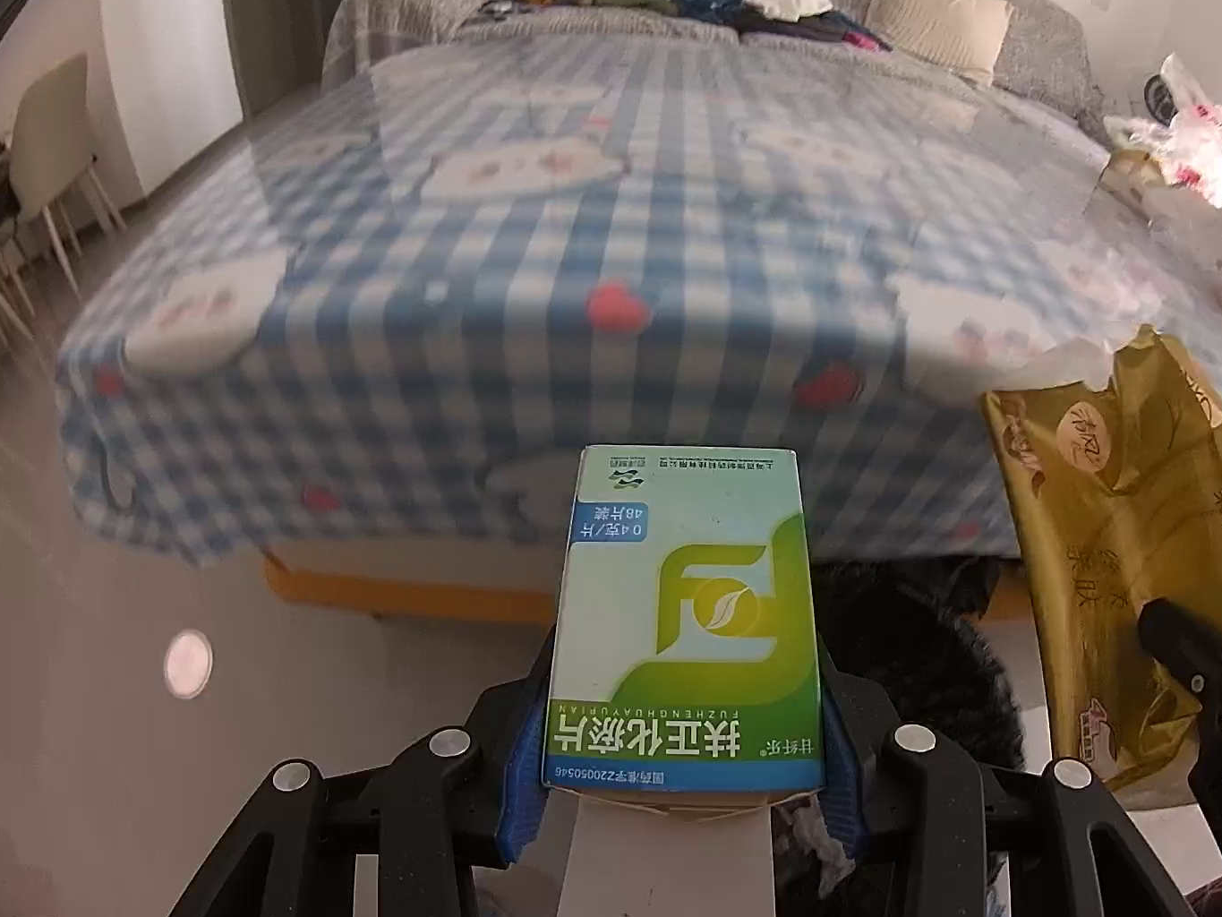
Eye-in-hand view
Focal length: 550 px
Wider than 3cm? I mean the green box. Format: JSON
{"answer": true}
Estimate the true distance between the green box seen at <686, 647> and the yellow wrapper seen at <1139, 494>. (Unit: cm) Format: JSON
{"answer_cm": 17.8}
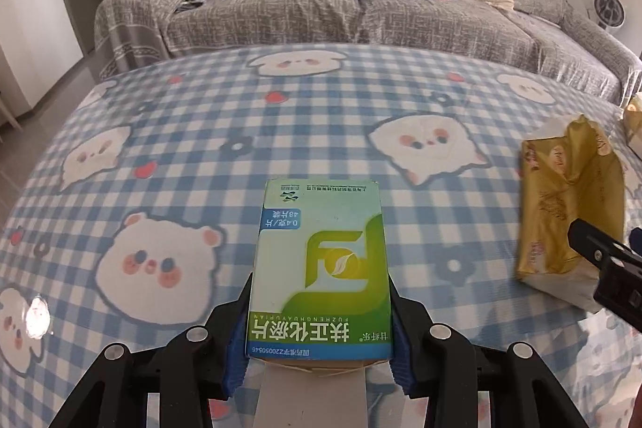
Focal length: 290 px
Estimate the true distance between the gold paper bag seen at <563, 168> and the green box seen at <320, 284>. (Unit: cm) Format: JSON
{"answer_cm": 24.9}
